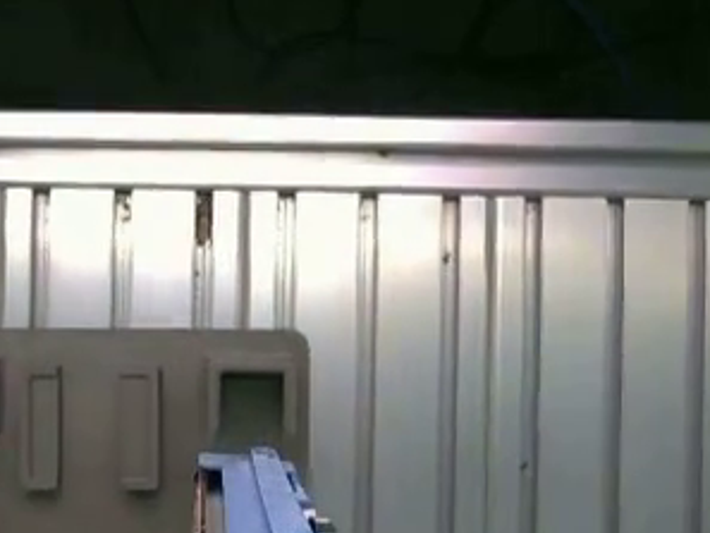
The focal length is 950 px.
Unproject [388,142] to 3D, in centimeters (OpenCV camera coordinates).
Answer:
(1.5, -5.9, 47.1)

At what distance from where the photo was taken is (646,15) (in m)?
1.371

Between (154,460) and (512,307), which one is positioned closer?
(154,460)

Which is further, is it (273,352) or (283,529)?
(273,352)

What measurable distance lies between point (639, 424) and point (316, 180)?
19.5 centimetres

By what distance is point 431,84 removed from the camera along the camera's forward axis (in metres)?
1.323

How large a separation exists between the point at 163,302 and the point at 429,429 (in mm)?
142

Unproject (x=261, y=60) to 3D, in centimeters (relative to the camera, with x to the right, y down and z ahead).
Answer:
(-12.8, -27.6, 129.6)

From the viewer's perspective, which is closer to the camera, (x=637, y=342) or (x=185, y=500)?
(x=185, y=500)

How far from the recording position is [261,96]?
1293mm

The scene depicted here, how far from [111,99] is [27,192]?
0.859 metres

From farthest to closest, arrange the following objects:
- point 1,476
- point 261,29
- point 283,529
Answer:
1. point 261,29
2. point 1,476
3. point 283,529

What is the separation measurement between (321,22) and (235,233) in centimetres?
90.6

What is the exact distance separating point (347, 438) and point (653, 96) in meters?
1.037

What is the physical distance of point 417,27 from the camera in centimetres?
132.6

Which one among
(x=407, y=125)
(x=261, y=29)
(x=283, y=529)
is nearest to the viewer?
(x=283, y=529)

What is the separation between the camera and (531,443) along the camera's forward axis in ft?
1.546

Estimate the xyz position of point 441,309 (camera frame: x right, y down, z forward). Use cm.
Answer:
(4.0, 2.1, 47.1)

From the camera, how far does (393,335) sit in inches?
18.35

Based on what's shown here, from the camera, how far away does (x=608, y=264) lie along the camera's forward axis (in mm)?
483

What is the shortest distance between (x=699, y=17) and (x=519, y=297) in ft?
3.417

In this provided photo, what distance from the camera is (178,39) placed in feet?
4.214

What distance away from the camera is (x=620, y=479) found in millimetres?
475
